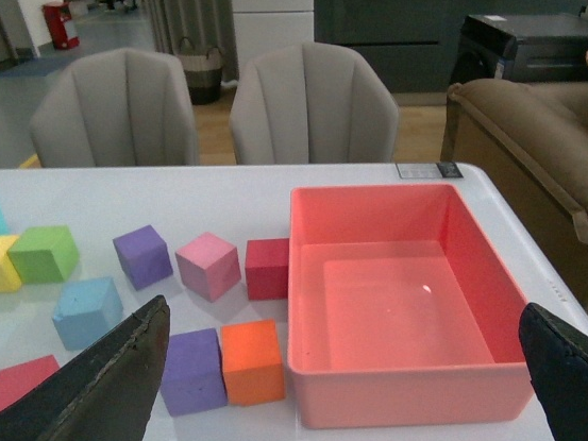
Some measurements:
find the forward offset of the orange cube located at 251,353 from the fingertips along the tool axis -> Roughly 23.2 cm.
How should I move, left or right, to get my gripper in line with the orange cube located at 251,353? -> Left, as far as I can tell.
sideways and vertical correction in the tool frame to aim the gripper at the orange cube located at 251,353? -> Shift 6.9 cm left and 26.8 cm down.
